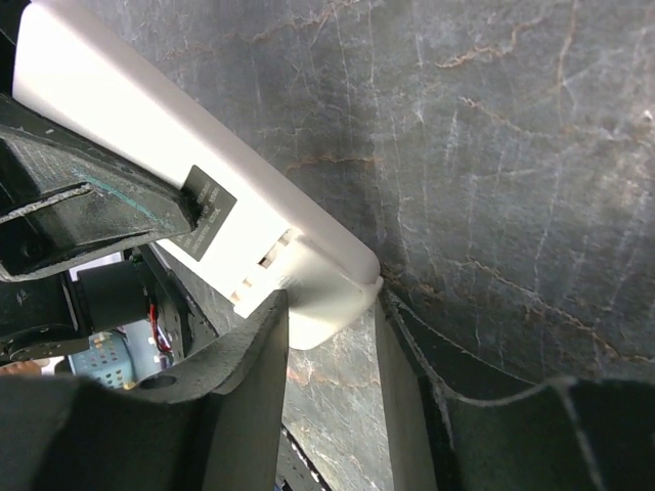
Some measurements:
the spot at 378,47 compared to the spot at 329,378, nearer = The spot at 378,47
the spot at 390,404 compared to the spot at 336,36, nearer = The spot at 390,404
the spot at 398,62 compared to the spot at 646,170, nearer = The spot at 646,170
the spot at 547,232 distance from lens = 10 cm
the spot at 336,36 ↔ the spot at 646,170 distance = 10 cm
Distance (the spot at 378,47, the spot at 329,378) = 14 cm
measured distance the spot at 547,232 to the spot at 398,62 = 6 cm
